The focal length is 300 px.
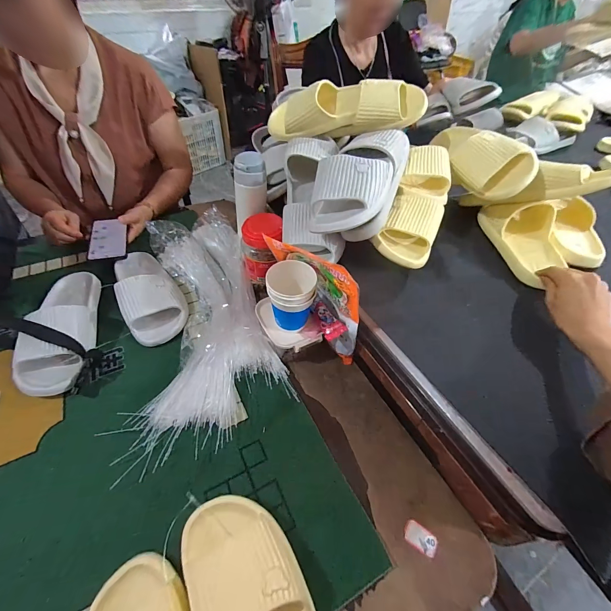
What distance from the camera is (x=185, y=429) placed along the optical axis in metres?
0.423

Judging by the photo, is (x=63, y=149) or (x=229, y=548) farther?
(x=63, y=149)

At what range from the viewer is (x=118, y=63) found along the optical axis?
0.731 metres

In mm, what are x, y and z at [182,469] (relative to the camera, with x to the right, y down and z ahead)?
(-163, 219, 405)

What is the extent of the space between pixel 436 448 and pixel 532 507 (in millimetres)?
117

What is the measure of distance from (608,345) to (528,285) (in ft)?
0.537

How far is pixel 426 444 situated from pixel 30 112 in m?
1.104

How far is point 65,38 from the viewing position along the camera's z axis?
0.641m

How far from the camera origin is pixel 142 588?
0.302 metres

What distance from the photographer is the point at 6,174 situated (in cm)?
82.0

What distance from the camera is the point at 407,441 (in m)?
0.442

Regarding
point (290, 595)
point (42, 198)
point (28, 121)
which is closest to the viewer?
point (290, 595)

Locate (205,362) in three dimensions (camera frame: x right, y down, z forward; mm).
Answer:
(-154, 88, 469)

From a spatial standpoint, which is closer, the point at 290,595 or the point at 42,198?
the point at 290,595

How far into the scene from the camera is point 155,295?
22.23 inches

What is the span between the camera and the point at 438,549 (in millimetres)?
356

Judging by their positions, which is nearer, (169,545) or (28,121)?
(169,545)

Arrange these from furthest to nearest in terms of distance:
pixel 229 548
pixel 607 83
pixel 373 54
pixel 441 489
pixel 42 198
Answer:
pixel 607 83 > pixel 373 54 > pixel 42 198 > pixel 441 489 > pixel 229 548

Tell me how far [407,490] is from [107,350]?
514 mm

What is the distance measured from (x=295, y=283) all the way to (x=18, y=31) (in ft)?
2.318

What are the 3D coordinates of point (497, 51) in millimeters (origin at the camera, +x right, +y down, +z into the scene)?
(927, -1228, 1466)

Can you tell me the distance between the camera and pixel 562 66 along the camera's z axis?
68.19 inches

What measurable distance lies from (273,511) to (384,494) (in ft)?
0.472
